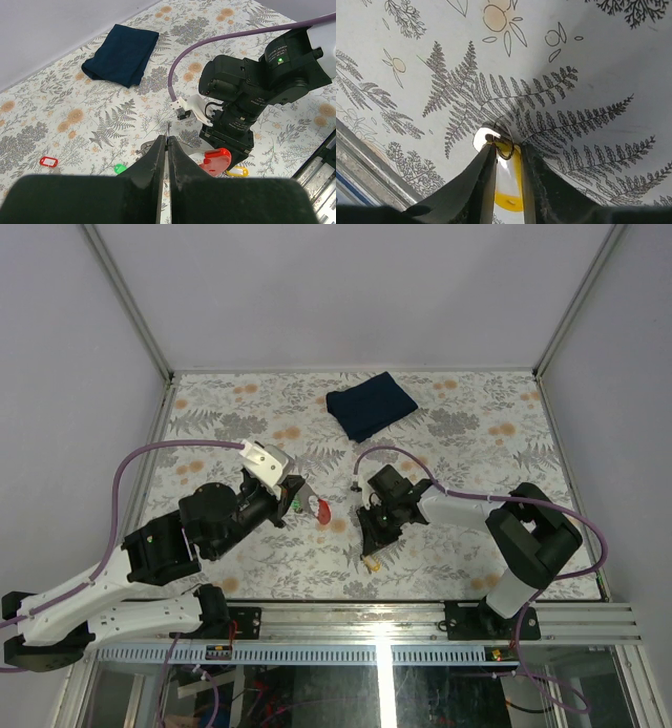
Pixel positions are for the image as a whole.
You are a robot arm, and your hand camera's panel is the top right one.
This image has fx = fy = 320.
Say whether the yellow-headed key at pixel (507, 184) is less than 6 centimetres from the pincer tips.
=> Yes.
